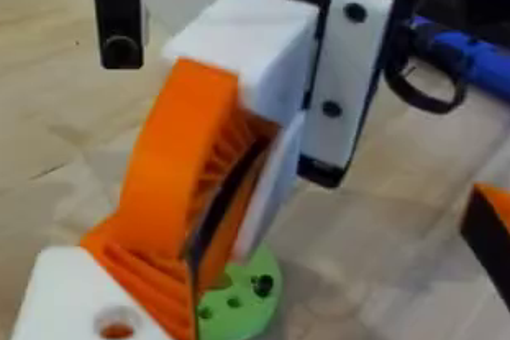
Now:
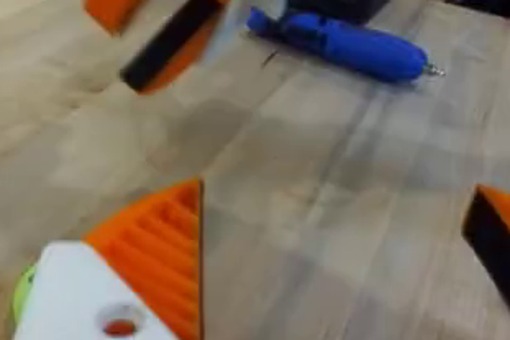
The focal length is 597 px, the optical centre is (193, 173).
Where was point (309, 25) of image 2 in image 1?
[455, 44]
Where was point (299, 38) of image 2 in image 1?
[444, 56]
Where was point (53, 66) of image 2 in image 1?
hidden
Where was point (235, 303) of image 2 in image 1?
[341, 304]
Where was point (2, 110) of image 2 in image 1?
[142, 82]
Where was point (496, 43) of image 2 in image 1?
out of view
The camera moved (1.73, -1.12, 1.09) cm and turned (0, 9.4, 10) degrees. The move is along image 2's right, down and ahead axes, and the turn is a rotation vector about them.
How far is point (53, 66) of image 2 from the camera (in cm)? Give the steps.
Match in image 1: hidden, so can't triangulate
Estimated depth ≈ 60.1 cm
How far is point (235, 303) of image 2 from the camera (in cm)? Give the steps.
Match in image 1: (341, 304)
Lens distortion: small
Corrected for the turn = (341, 304) rotated by (0, -9.4, -10) degrees = (260, 282)
Disparity in x = 260 - 235 = 25 px
Pixels from centre = 260 - 193 = 67 px
Depth = (focal length * move right - pixels from centre * move ahead) / disparity = (597 * 1.73 - 67 * 1.09) / 25 = (1032.81 - 73.03) / 25 = 959.78 / 25 = 38.4 cm
